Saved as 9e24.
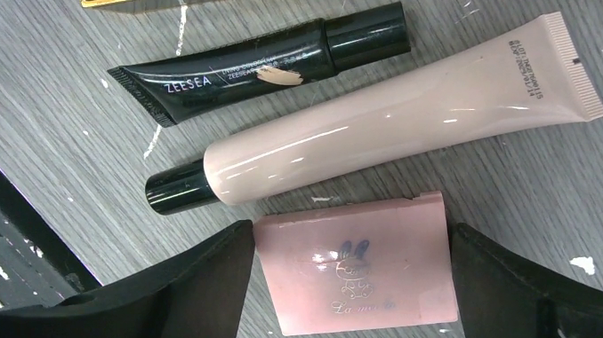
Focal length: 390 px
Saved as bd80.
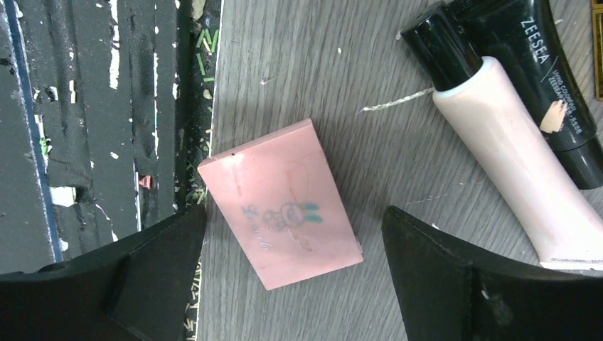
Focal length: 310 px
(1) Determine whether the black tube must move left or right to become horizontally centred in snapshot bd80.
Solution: left
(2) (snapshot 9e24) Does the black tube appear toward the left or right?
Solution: left
